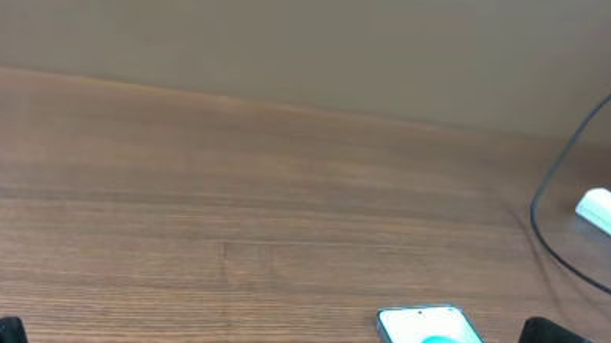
The spot at pixel (450, 169) sits deeper in the scene than the spot at pixel (267, 218), by 0.171m.
Comparing how far the spot at pixel (421, 214) and the spot at pixel (425, 51) are from the camera, the farther is the spot at pixel (425, 51).
Along the camera's viewing axis, the spot at pixel (565, 208) is 0.580m out.
The camera's distance to the spot at pixel (177, 89) comes out to 0.599m.
